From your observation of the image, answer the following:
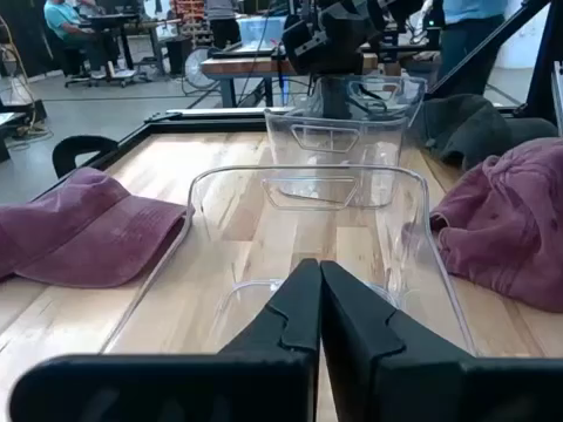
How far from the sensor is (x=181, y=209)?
41.9 cm

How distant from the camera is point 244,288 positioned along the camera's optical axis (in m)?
0.341

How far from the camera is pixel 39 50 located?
470.4cm

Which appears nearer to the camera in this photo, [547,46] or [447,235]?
[447,235]

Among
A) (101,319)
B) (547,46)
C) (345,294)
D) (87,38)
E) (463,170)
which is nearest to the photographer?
(345,294)

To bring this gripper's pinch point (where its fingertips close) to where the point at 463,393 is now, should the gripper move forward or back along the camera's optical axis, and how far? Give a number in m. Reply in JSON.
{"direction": "back", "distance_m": 0.072}

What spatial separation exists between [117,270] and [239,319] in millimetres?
132

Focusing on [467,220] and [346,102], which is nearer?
[467,220]

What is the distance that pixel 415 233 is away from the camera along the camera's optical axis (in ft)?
1.292

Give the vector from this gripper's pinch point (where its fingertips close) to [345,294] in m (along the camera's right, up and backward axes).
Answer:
(0.001, 0.002, 0.028)

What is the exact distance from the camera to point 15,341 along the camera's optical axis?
0.304 meters

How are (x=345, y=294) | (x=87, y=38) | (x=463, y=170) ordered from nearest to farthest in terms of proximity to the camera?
(x=345, y=294) < (x=463, y=170) < (x=87, y=38)

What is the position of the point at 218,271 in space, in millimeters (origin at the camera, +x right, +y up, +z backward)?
(-60, -58, -365)

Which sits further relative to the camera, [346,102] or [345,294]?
[346,102]

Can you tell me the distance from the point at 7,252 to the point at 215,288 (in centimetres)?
20.0

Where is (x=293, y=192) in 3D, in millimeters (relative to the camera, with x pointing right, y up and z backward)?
(16, 24, -503)

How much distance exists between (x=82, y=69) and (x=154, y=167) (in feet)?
17.898

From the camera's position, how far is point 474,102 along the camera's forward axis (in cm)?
55.9

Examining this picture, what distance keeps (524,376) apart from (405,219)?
1.321 feet

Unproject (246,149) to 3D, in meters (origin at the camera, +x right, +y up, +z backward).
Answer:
(-0.060, 0.107, -0.664)

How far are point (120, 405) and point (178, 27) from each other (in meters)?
5.461

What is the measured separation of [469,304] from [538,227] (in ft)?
0.266

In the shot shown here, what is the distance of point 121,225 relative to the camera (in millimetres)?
373

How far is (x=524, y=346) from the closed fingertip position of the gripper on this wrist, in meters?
0.231

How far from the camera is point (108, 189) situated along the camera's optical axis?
16.30 inches

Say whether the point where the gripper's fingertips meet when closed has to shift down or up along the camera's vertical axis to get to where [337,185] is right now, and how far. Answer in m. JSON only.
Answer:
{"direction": "up", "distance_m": 0.054}

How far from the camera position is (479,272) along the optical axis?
32.0cm
